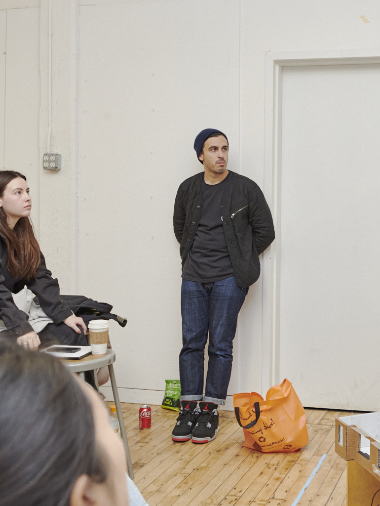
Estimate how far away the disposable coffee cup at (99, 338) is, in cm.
245.7
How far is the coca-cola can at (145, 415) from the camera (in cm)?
342.6
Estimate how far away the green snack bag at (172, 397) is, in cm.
378.1
